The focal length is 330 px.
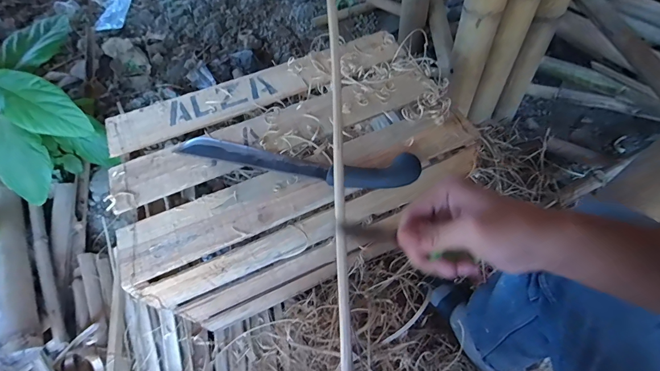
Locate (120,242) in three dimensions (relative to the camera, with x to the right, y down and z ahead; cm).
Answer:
(-30.3, 8.3, 48.3)

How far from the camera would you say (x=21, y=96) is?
726 mm

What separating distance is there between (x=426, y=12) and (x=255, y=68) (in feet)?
2.10

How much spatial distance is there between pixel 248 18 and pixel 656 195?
1409 millimetres

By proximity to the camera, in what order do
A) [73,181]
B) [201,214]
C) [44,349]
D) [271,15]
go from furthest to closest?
[271,15], [73,181], [44,349], [201,214]

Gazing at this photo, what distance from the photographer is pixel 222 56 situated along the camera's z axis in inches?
50.78

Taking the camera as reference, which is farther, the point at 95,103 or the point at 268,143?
the point at 95,103

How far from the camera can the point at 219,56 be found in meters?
1.29

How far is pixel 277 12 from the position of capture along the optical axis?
1401 mm

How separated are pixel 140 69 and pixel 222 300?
1.04m

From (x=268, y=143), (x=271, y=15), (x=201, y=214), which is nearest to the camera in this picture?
(x=201, y=214)

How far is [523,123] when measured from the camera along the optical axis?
1.01 m

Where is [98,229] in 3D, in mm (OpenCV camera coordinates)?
(-641, 121, 922)

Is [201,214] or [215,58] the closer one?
[201,214]

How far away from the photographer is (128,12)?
1.38m

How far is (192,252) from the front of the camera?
1.564ft

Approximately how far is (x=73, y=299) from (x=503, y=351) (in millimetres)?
923

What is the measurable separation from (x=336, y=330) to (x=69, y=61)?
1.41m

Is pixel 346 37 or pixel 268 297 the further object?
pixel 346 37

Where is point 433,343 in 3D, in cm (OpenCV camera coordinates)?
(21.7, 33.1, 69.5)

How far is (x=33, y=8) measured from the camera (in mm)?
1436

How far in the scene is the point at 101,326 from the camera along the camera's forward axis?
2.435ft

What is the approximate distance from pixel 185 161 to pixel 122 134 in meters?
0.14
